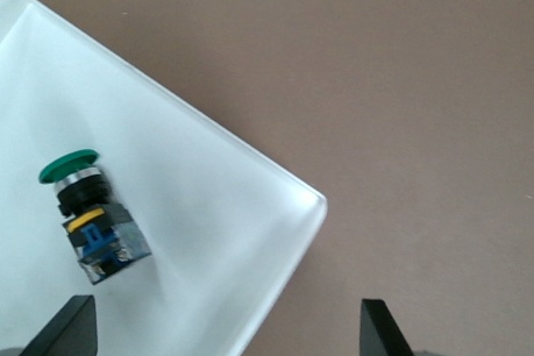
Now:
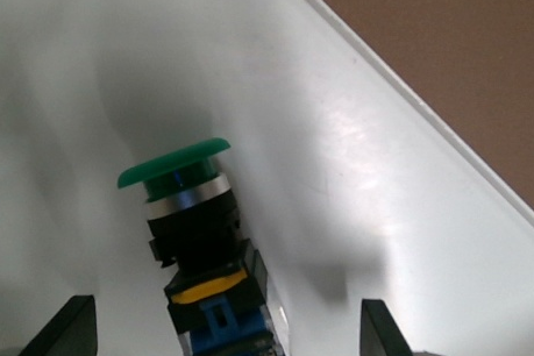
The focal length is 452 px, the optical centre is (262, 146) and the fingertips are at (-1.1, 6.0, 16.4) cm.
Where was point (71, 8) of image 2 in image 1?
[12, 102]
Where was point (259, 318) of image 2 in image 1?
[112, 232]
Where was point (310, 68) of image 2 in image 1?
[141, 106]
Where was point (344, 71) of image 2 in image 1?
[160, 105]
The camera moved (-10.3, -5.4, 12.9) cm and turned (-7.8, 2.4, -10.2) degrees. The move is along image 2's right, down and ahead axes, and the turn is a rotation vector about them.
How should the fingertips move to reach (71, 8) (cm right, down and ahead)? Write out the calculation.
In image 1: (12, 102)
Lens distortion: small
Corrected for the turn = (12, 102) rotated by (7.8, -2.4, 10.2) degrees = (-3, -11)
Disparity in x = -3 - 71 = -74 px
Pixels from centre = -3 - 262 = -265 px
Depth = (focal length * move right - pixels from centre * move ahead) / disparity = (452 * (-10.3) - (-265) * 12.9) / (-74) = (-4655.6 - (-3418.5)) / (-74) = -1237.1 / (-74) = 16.7 cm
Right of the camera = (x - centre x) * depth / focal length = (71 - 262) * 16.7 / 452 = -7.1 cm
Down from the camera = (y - centre y) * depth / focal length = (8 - 146) * 16.7 / 452 = -5.1 cm
Offset = (right, down, depth) - fingertips = (-7.1, -5.1, 16.7) - (-1.1, 6.0, 16.4) = (-6.0, -11.1, 0.3) cm
Between the fingers? no
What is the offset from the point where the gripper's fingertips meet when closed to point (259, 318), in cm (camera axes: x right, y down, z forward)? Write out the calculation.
In image 1: (112, 232)
Lens distortion: small
Corrected for the turn = (112, 232) rotated by (7.8, -2.4, 10.2) degrees = (85, 141)
Disparity in y = 141 - 318 = -177 px
Pixels from centre = 141 - 146 = -5 px
Depth = (focal length * move down - pixels from centre * move ahead) / disparity = (452 * (-5.4) - (-5) * 12.9) / (-177) = (-2440.8 - (-64.5)) / (-177) = -2376.3 / (-177) = 13.4 cm
Right of the camera = (x - centre x) * depth / focal length = (259 - 262) * 13.4 / 452 = -0.1 cm
Down from the camera = (y - centre y) * depth / focal length = (318 - 146) * 13.4 / 452 = 5.1 cm
Offset = (right, down, depth) - fingertips = (-0.1, 5.1, 13.4) - (-1.1, 6.0, 16.4) = (1.0, -0.9, -3.0) cm
Between the fingers? maybe
